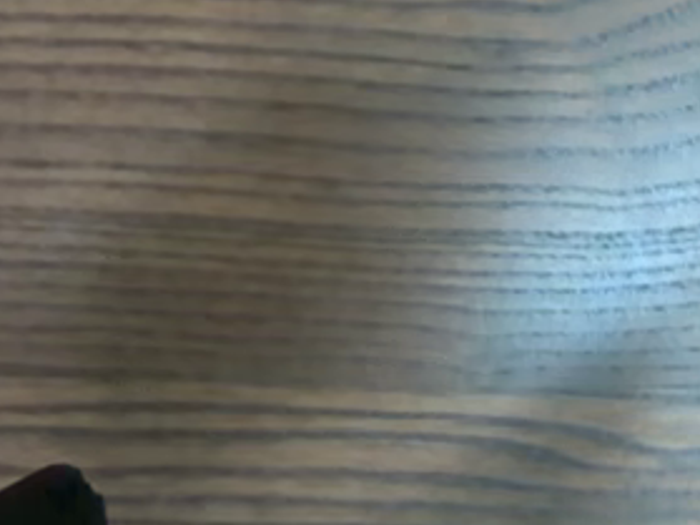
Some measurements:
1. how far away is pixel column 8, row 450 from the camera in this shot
21.8 centimetres.
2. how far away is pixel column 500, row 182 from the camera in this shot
20.0 centimetres.
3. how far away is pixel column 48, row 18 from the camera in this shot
21.7 centimetres.
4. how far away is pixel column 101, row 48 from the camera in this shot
21.5 centimetres.
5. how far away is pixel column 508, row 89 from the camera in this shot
20.0 centimetres.
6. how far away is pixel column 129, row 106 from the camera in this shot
21.4 centimetres.
